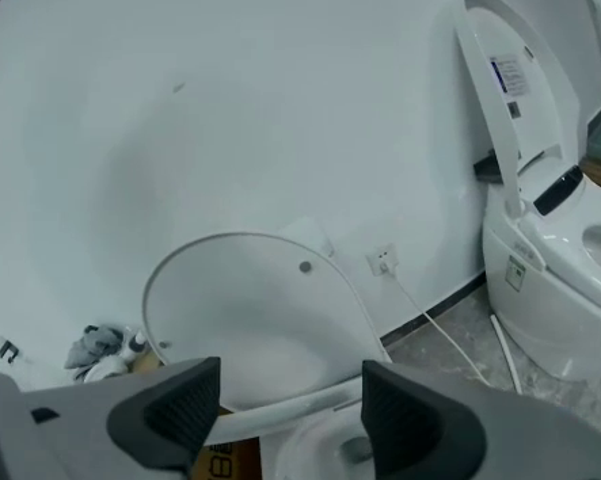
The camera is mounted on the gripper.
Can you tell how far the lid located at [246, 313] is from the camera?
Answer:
roughly 26.7 cm
